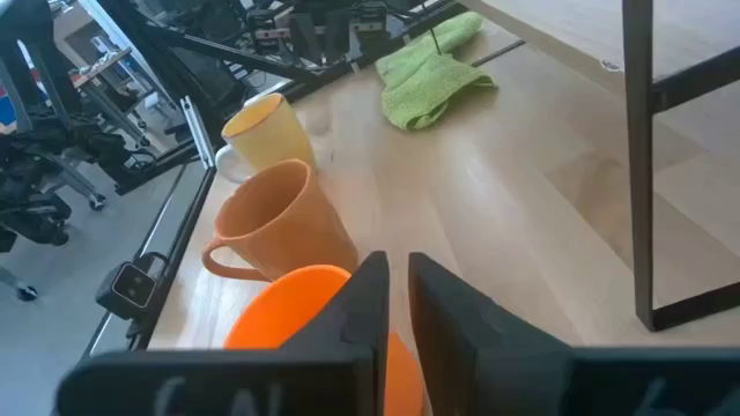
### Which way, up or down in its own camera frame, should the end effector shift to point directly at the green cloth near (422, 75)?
Up

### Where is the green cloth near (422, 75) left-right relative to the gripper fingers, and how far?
Right by 5.9 cm

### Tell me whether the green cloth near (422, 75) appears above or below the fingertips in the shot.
Above

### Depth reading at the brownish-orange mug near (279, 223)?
Roughly 26.9 cm

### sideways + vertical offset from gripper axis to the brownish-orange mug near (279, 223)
Left by 7.4 cm; down by 4.9 cm

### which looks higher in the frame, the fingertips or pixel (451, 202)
Pixel (451, 202)

